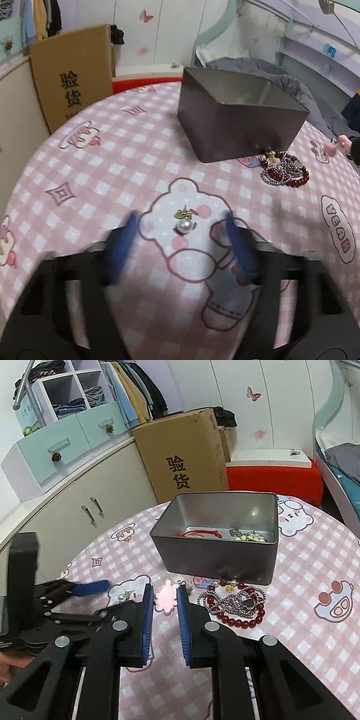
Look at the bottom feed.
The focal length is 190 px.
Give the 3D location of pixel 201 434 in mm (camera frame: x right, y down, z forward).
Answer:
(119, -543, 866)

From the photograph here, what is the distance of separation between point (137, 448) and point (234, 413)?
892 mm

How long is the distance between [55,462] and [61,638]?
0.913 m

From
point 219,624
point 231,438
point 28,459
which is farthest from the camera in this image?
point 231,438

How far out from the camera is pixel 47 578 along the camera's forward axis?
2.038 feet

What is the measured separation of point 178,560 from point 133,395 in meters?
1.267

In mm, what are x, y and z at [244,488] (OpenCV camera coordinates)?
(498, -393, 1363)

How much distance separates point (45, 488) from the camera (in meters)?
0.674

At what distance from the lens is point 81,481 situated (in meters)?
0.746

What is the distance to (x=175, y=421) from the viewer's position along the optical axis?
84.5 centimetres

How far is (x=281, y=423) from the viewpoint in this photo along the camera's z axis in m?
1.167

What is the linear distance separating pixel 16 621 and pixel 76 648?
4.41 inches

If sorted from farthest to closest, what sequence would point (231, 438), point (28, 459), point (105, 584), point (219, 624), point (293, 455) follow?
point (231, 438)
point (293, 455)
point (28, 459)
point (105, 584)
point (219, 624)

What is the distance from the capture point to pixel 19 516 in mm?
581

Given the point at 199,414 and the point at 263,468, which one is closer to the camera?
the point at 199,414

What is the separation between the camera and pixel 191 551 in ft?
0.688

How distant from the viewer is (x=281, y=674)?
48 mm

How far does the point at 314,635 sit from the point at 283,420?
5.347 ft

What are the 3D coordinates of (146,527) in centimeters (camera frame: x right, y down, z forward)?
(-6.2, -2.4, 35.1)

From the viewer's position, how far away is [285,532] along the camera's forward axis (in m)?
0.251

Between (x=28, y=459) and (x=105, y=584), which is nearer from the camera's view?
(x=105, y=584)

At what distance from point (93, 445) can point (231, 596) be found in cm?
104.1
